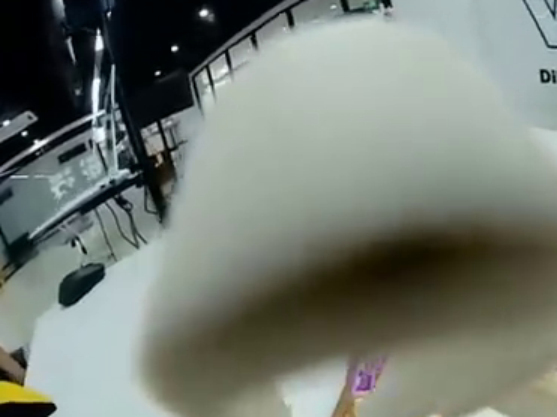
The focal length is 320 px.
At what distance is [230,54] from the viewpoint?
506.1 cm

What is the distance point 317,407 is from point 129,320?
24.7cm

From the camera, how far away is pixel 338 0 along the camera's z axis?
319.1cm

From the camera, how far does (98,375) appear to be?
0.763ft

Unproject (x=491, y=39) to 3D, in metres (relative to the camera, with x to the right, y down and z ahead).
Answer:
(1.506, -1.393, 1.762)

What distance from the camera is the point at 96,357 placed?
0.26m

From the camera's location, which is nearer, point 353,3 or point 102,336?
point 102,336

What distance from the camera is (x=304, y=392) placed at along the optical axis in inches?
6.50

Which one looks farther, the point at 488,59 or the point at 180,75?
the point at 180,75

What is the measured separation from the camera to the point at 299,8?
364.4cm

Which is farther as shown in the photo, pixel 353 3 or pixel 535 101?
pixel 353 3

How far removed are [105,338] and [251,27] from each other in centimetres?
514.1

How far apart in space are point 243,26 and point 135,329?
5.16m

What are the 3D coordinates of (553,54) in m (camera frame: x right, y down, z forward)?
(1.868, -1.276, 1.451)

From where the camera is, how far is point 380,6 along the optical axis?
9.339ft

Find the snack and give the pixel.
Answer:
(352,404)

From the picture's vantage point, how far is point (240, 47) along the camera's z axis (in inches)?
189.32

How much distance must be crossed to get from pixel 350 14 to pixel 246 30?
1.98 metres
